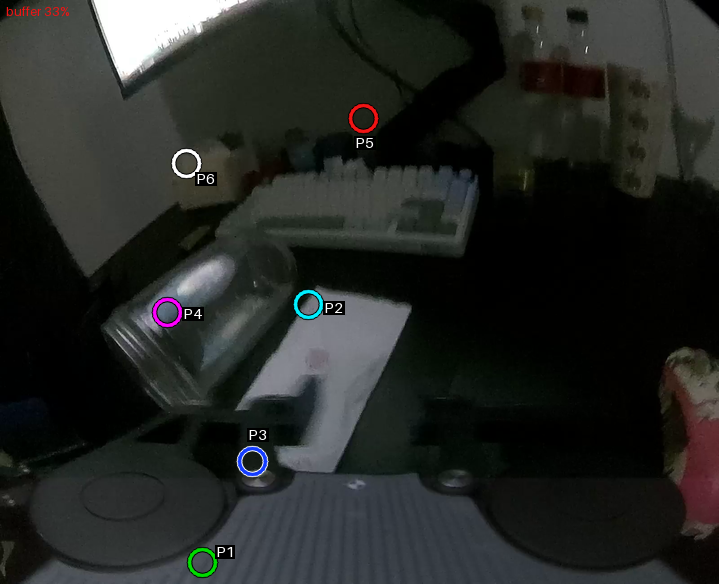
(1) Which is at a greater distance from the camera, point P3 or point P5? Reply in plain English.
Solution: My answer is point P5.
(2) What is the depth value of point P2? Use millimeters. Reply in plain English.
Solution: The camera is 280 millimetres from point P2.
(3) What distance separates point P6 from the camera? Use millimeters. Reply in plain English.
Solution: I'd say 533 millimetres.
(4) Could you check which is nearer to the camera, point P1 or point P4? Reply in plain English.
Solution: Point P1 is closer.
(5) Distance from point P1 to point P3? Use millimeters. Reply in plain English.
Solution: They're about 28 millimetres apart.
